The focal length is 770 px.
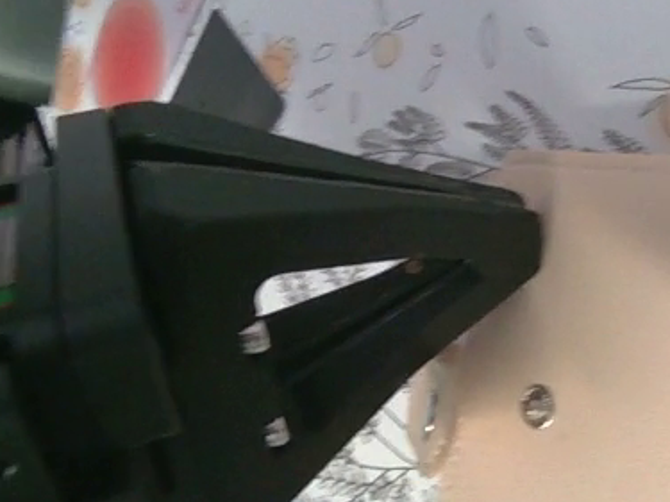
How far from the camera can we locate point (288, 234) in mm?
121

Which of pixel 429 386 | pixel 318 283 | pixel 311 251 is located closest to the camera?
pixel 311 251

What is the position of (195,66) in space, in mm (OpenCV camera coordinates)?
(-47, -63, 278)

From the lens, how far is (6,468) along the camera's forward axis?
0.091 m

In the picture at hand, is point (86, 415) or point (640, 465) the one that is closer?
point (86, 415)

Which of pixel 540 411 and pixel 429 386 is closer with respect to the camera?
pixel 540 411

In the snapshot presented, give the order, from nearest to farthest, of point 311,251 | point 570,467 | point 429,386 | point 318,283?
point 311,251 < point 570,467 < point 429,386 < point 318,283

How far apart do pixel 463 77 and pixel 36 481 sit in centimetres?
13.8

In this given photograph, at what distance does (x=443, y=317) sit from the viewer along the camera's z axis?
15.1 cm

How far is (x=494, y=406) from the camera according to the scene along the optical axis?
16.1cm

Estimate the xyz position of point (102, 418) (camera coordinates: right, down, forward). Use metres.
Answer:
(-0.028, 0.020, 0.097)

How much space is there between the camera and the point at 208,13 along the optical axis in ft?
0.895

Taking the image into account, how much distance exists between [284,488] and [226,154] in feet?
0.198

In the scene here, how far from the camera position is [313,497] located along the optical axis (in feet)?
0.755

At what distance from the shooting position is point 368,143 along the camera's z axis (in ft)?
0.704

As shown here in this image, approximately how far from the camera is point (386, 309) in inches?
6.11

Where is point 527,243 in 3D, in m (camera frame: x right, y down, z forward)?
(0.039, -0.001, 0.151)

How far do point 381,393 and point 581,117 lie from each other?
0.075 meters

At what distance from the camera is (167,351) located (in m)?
0.115

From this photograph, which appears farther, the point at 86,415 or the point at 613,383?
the point at 613,383

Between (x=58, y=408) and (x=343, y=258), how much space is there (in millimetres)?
52
